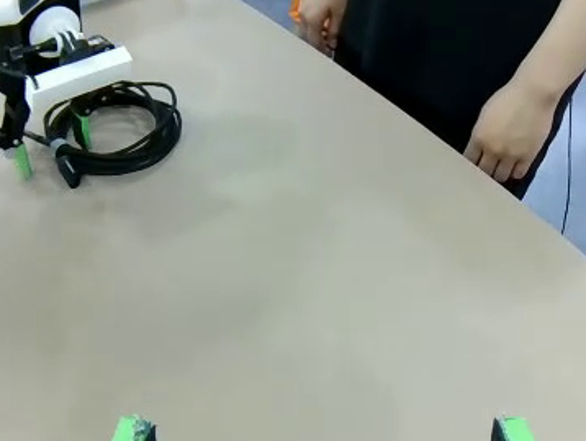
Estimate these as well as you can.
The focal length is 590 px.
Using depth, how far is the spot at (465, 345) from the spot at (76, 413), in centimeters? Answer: ~28.3 cm
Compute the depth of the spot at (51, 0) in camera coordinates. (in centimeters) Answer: ~38.9 cm
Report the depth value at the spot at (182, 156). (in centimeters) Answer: ~55.4 cm
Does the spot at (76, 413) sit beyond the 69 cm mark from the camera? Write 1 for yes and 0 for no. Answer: 0
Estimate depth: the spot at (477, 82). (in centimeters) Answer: ~72.7 cm
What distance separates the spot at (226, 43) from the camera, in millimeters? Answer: ~730 mm
